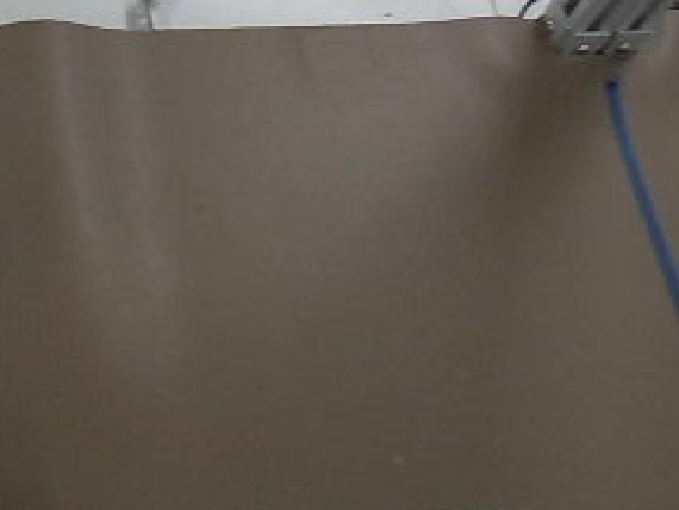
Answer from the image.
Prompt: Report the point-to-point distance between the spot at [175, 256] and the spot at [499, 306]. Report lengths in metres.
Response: 0.174 metres.

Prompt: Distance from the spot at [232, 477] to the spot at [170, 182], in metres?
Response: 0.160 metres.

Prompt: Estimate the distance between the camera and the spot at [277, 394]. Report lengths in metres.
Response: 0.549 metres.

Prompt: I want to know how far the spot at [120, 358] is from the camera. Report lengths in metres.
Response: 0.539 metres.

